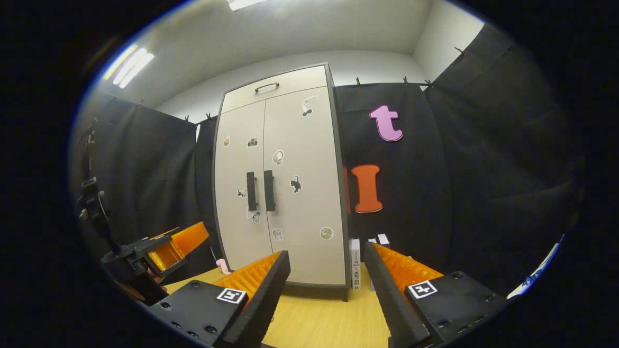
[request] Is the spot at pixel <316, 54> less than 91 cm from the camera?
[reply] No
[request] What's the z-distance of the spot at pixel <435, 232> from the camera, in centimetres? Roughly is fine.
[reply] ~79 cm
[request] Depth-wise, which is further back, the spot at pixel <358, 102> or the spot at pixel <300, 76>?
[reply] The spot at pixel <358, 102>
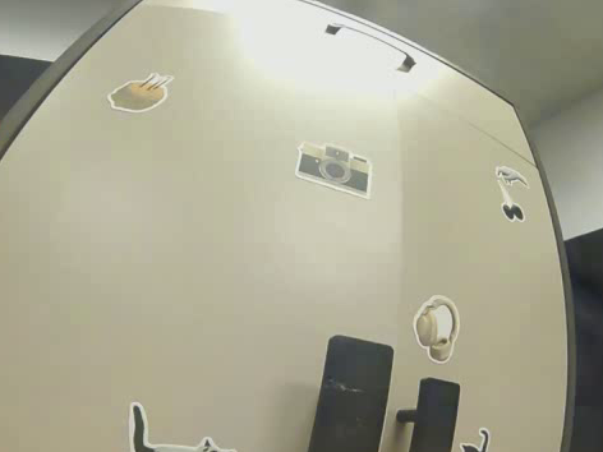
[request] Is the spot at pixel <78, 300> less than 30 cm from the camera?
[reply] Yes
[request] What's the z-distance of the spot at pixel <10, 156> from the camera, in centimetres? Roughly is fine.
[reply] ~20 cm
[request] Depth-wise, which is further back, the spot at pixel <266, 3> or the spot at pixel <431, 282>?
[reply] The spot at pixel <266, 3>
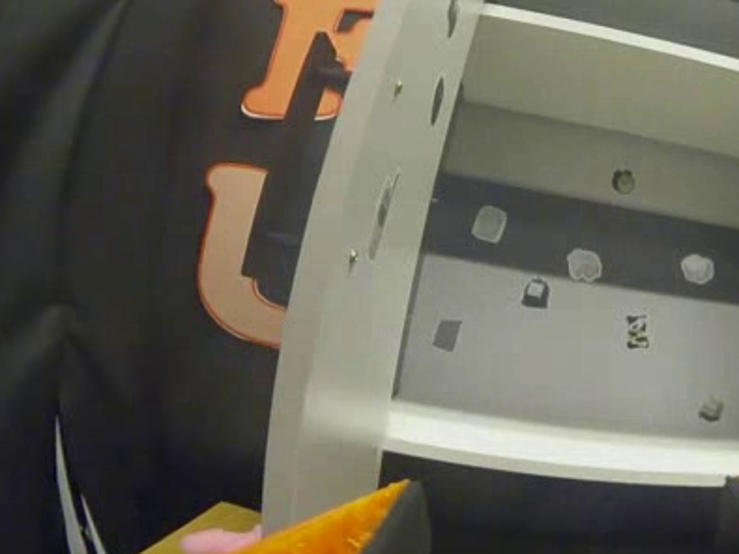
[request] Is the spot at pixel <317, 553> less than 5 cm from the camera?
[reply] No
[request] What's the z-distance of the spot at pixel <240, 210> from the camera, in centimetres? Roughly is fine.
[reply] ~100 cm
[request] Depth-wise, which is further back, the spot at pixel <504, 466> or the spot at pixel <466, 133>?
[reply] The spot at pixel <466, 133>
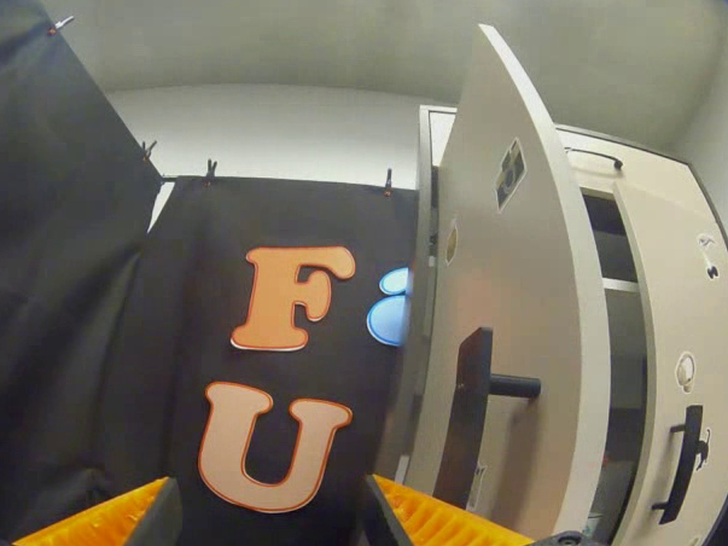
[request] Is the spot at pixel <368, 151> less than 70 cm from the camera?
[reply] No
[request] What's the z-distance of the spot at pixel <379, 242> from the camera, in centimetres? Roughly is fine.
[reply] ~101 cm
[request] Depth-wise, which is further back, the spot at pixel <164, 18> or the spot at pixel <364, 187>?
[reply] The spot at pixel <164, 18>
